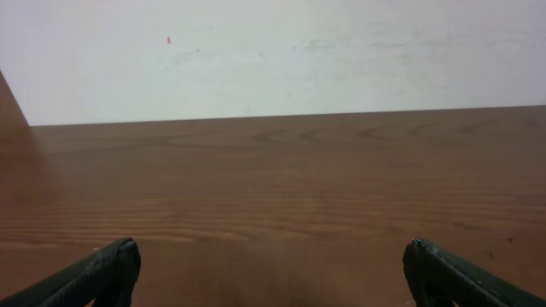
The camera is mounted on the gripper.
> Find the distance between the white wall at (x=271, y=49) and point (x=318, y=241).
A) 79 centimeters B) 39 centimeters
B
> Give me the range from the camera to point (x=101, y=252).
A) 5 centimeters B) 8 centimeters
B
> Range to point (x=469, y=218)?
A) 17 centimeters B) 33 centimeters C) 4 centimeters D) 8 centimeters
B
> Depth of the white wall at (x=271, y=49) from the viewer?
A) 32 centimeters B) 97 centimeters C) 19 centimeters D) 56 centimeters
D
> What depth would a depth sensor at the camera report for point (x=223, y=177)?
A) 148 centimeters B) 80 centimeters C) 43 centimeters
C
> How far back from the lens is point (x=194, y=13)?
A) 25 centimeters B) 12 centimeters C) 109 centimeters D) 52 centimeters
D
